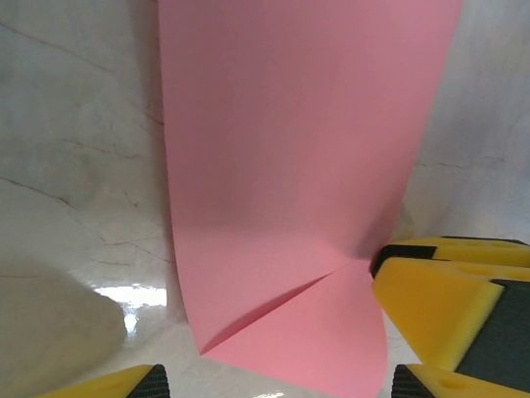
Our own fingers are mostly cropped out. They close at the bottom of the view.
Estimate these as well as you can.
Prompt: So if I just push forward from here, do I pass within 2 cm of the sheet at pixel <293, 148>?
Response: no

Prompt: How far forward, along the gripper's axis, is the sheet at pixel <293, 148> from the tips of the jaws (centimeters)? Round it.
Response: 4

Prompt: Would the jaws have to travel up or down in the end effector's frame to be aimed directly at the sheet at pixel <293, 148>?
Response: up

